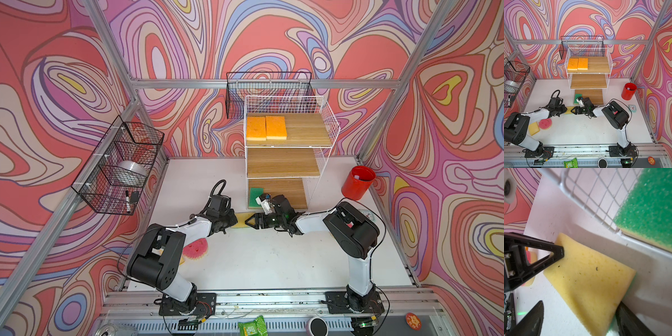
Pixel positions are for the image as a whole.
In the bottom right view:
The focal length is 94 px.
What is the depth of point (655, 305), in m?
0.08
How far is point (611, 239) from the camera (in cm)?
11.9
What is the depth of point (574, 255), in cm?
13.9
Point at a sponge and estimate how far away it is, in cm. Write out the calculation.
Location: (587, 277)
Edge pixels: (570, 308), (599, 252)
Size in the image = √((599 − 570)² + (308 − 252)²) = 63 px
Physical size ≈ 7.8 cm
Depth = focal length × physical size / size in the image = 94 × 7.8 / 63 = 11.6 cm
